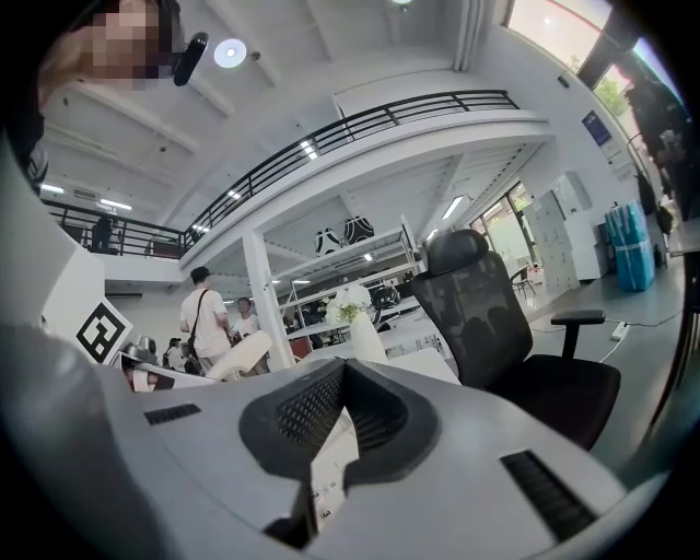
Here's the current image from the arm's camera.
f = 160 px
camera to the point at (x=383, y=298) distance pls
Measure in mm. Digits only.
1877
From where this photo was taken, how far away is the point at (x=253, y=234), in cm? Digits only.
222.3
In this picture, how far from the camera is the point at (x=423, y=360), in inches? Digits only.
16.8
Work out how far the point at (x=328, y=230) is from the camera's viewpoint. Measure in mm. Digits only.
2135
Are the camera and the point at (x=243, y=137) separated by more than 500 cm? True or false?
False
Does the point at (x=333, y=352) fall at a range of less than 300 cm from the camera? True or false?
True
